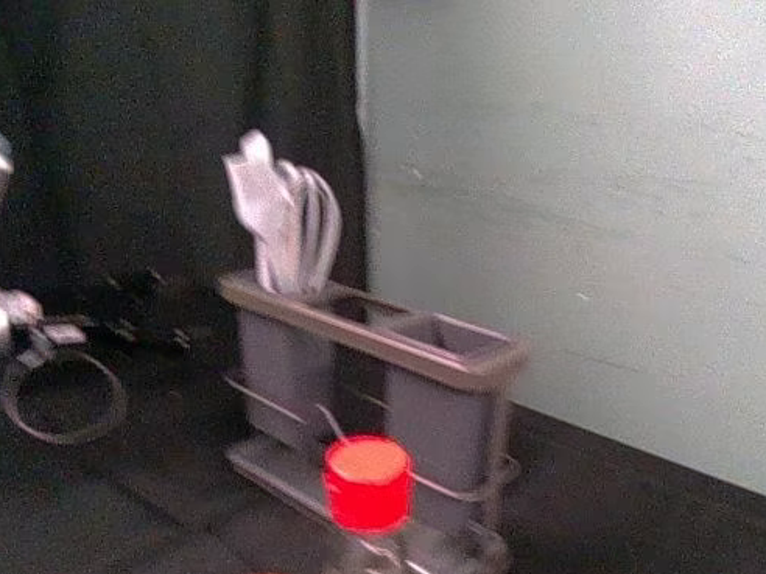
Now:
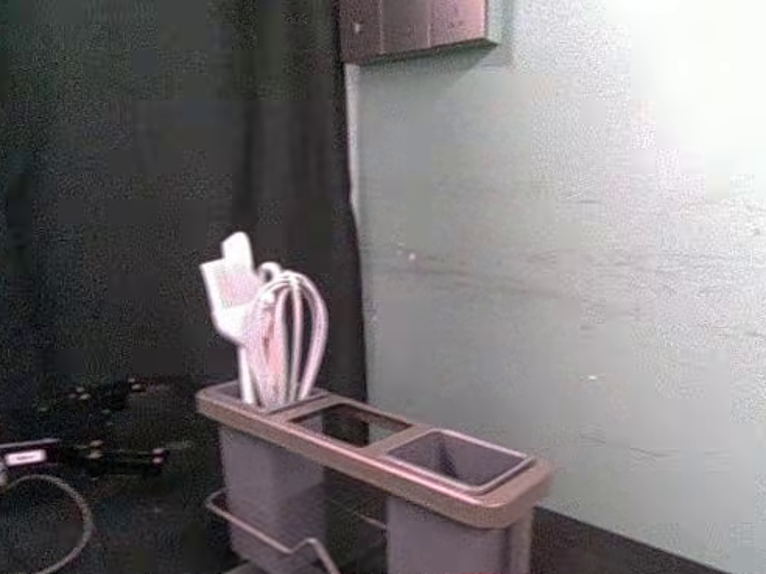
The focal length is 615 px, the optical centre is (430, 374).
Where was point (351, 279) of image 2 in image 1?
[356, 193]
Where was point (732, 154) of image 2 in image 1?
[731, 80]
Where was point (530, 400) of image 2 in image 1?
[523, 317]
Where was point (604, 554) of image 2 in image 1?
[577, 444]
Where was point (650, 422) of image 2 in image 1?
[634, 340]
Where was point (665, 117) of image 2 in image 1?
[670, 40]
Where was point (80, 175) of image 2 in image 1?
[94, 75]
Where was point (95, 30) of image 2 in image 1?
out of view
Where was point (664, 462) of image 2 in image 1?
[644, 379]
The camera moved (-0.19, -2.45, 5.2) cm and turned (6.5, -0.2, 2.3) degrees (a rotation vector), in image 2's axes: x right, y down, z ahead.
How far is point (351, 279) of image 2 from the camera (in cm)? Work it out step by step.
Match in image 1: (356, 193)
Lens distortion: small
With the camera's turn undone = (356, 193) rotated by (-6.5, 0.2, -2.3) degrees = (354, 270)
Disparity in y = 270 - 279 = -9 px, too small to triangulate
Depth ≈ 103.3 cm
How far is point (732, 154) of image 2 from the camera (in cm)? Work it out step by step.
Match in image 1: (731, 80)
Lens distortion: small
With the camera's turn undone = (731, 80) rotated by (-6.5, 0.2, -2.3) degrees = (709, 150)
Disparity in x = 709 - 732 = -23 px
Pixels from centre = 709 - 430 = 279 px
Depth = (focal length · move right - pixels from centre · move ahead) / disparity = (615 · (-0.19) - 279 · 5.2) / (-23) = (-116.85 - 1450.8) / (-23) = -1567.65 / (-23) = 68.2 cm
